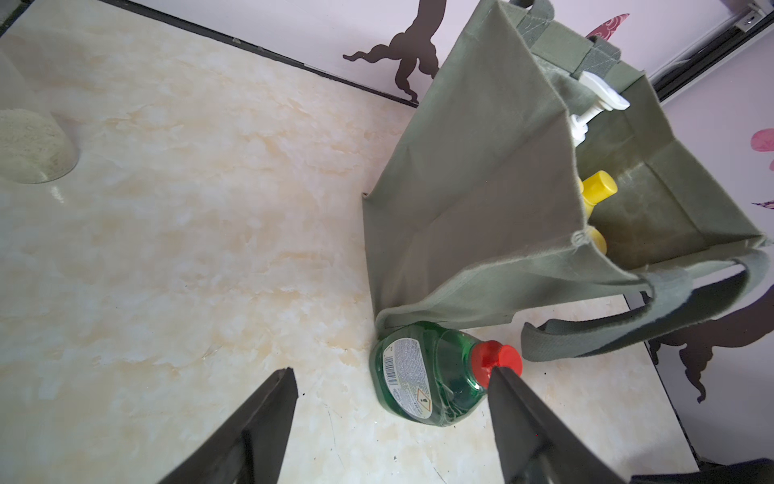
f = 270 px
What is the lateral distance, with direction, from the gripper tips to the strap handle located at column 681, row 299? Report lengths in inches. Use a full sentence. Measured left/right from the fingertips, the strap handle located at column 681, row 299 sits 6.0 in right.
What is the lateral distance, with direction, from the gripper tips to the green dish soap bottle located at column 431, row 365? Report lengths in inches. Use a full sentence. Measured left/right from the fingertips, the green dish soap bottle located at column 431, row 365 sits 1.4 in right.
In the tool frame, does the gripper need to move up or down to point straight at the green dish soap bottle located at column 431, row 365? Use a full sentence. In gripper coordinates, pointing straight at the green dish soap bottle located at column 431, row 365 requires the gripper to move down.
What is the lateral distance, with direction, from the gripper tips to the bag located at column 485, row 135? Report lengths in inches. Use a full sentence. Measured left/right from the fingertips, the bag located at column 485, row 135 sits 3.1 in right.
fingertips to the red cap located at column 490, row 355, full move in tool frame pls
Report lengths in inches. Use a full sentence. The fingertips will meet the red cap located at column 490, row 355 after a gripper-frame move of 2.7 in right, 2.6 in down and 2.6 in forward.
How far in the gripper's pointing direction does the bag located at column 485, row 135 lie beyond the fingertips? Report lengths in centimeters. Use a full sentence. In the gripper's forward direction, the gap from the tips to the bag located at column 485, row 135 measures 17.0 cm.
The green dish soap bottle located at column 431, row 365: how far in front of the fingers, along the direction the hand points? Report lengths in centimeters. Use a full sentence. Depth-wise, along the approach, the green dish soap bottle located at column 431, row 365 lies in front of the fingers by 9.5 cm.
